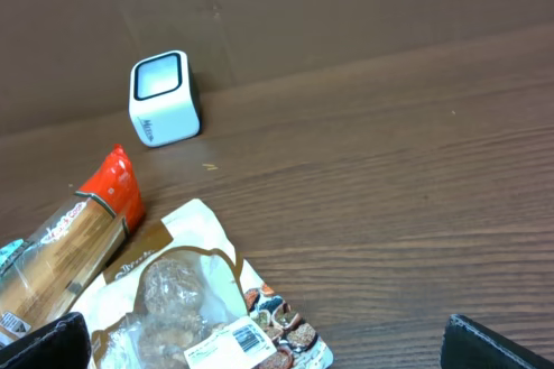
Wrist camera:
What's the spacing between the jaw tips and the packet at (201, 338) (metres)? No need to be exact.
0.16

Which way is the printed barcode at (248, 338), left or right of the gripper jaws?
left

What advance is still needed to bring the fingertips level with the printed barcode at (248, 338) (metres)? No need to be exact.
0.10

